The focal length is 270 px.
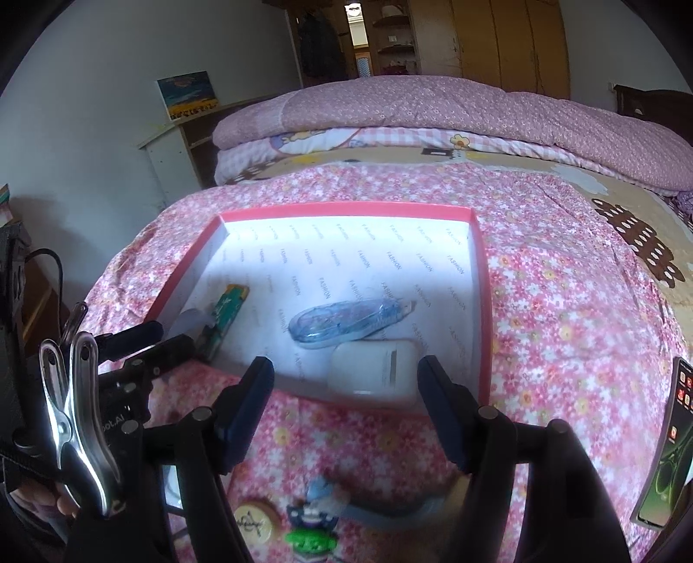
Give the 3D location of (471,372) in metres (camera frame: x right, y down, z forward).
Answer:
(0.082, 0.053, 0.157)

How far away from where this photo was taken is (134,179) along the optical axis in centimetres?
107.0

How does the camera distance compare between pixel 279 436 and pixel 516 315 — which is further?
pixel 516 315

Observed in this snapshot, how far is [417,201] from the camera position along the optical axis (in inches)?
13.42

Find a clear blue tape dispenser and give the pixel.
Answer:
(347,323)

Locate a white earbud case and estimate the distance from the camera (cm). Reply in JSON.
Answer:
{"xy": [375, 368], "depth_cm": 15.2}

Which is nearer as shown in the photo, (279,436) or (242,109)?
(279,436)

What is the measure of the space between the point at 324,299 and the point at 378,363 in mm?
82

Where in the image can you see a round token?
(254, 526)

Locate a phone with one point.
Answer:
(667,446)

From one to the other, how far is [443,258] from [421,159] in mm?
421

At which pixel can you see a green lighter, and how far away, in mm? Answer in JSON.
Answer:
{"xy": [225, 310], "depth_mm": 216}

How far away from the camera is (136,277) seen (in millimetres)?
280

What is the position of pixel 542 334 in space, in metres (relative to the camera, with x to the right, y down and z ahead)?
(0.147, 0.032, 0.159)

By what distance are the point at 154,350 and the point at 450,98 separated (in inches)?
29.72

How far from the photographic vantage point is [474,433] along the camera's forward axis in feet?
0.220

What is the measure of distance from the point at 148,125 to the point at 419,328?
71.68 inches

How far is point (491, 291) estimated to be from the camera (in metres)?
0.195

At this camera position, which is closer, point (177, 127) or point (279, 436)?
point (279, 436)

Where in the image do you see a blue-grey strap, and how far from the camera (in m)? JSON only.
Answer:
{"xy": [390, 509], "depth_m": 0.113}

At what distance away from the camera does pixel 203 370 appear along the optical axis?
0.642ft

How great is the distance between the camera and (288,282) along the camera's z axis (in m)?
0.236

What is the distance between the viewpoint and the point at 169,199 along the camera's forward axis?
1.296m
